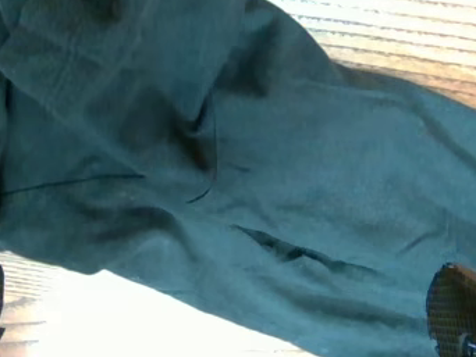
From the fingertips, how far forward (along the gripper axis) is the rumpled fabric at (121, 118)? Around 11.4 centimetres to go.
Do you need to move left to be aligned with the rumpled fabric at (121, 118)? yep
